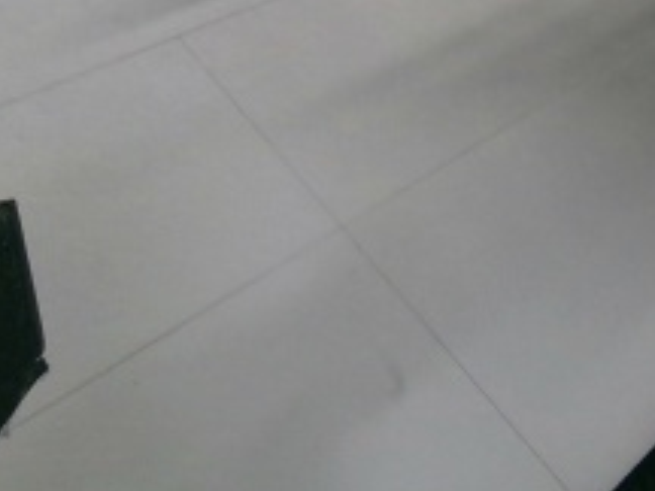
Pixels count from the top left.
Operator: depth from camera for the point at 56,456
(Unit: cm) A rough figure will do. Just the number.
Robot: 16
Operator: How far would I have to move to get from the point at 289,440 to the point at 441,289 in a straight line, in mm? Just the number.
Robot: 67
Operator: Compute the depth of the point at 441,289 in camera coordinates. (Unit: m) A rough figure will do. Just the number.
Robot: 0.20
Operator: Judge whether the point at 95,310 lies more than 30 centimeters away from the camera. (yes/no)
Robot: No.
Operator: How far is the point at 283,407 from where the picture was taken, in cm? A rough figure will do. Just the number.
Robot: 17
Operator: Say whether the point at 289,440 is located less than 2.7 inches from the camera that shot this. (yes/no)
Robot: No.
